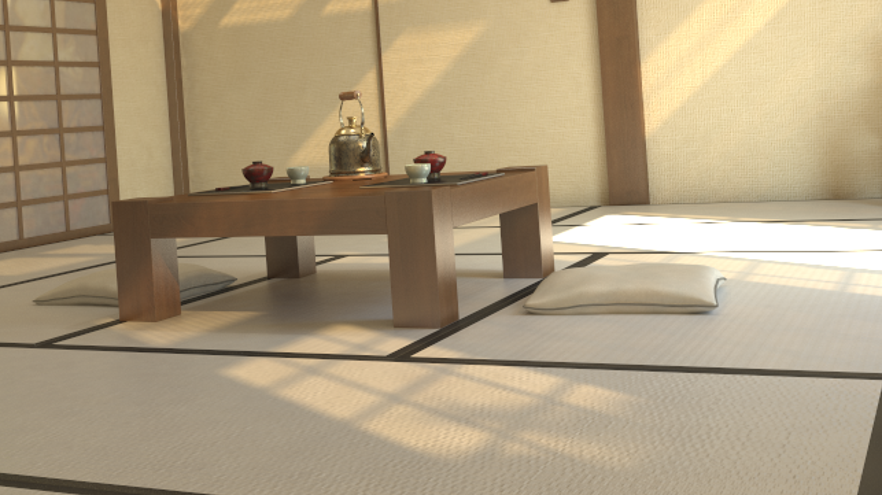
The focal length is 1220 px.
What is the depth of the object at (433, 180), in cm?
359.2
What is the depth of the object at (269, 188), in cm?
383.5
